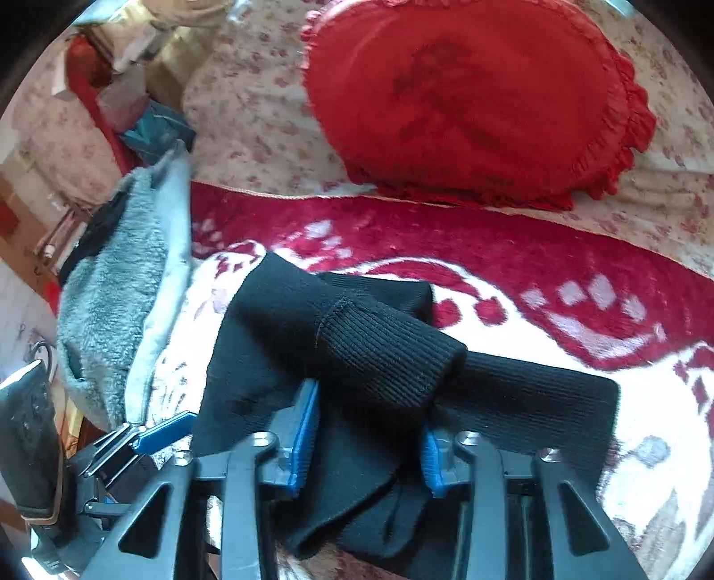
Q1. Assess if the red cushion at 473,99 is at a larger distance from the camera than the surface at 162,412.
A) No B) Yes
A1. A)

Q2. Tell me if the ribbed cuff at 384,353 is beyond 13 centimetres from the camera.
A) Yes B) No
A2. B)

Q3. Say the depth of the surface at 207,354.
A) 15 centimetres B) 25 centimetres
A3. B)

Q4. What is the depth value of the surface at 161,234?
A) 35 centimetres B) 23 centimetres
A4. A)

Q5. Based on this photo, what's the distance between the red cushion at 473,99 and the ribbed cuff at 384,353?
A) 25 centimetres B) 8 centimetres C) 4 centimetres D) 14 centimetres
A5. A)

